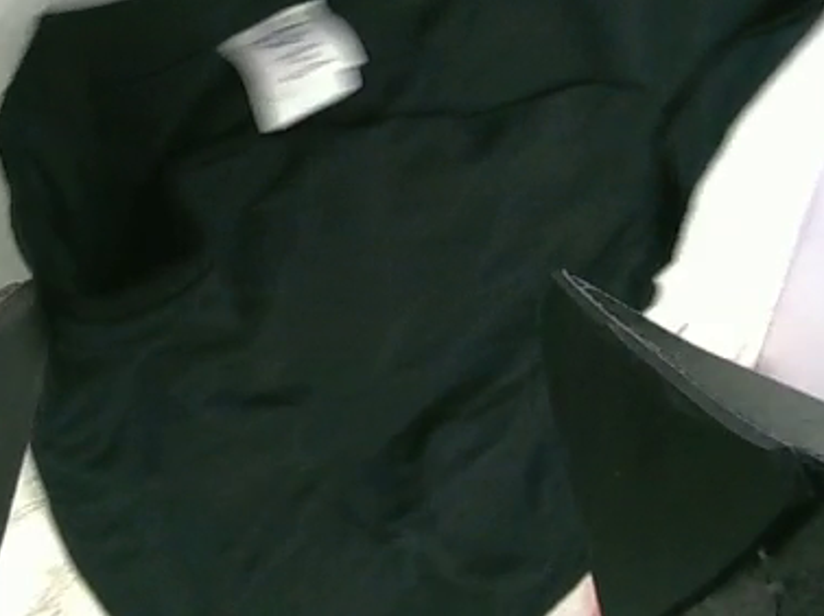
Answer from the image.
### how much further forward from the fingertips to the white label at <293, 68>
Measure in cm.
10.7 cm

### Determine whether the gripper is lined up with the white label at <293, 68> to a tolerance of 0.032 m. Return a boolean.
false

